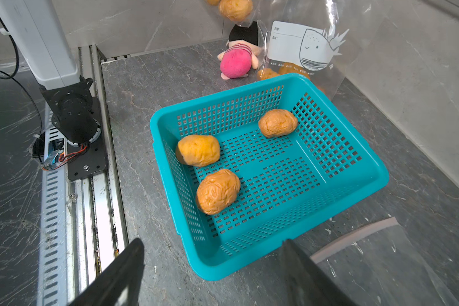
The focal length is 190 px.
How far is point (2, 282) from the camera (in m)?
0.280
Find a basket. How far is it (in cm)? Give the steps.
Position in the image: (362, 175)
Edge pixels: (219, 92), (298, 235)
Size in pixels = sqrt((298 - 219)^2 + (235 - 92)^2) = 163 px
True size: about 26.0 cm
Distance = focal length * true size / size in pixels = 190 * 26.0 / 163 = 30.3 cm
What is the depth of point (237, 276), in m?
0.307
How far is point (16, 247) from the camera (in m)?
0.302
